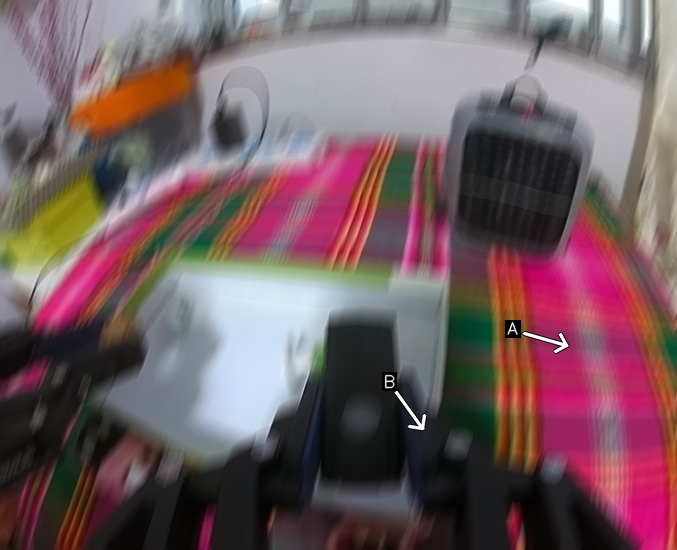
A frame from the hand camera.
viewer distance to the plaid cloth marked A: 18 centimeters
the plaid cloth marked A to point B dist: 18 centimeters
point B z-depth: 8 centimeters
